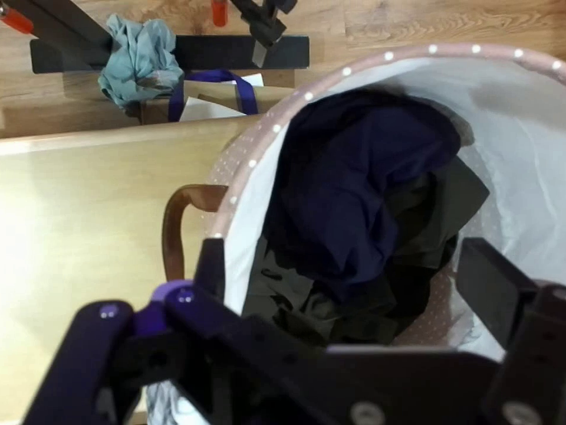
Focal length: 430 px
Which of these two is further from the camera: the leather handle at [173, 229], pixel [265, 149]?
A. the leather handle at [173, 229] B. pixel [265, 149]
A
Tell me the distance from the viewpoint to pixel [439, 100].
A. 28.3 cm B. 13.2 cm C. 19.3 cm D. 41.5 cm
D
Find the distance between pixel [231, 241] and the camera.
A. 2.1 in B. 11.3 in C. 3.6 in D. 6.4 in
B
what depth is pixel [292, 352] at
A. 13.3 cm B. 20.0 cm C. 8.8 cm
C
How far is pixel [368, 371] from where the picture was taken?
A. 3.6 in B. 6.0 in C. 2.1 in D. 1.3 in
A
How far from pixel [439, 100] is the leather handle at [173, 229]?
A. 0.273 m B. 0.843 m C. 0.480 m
A
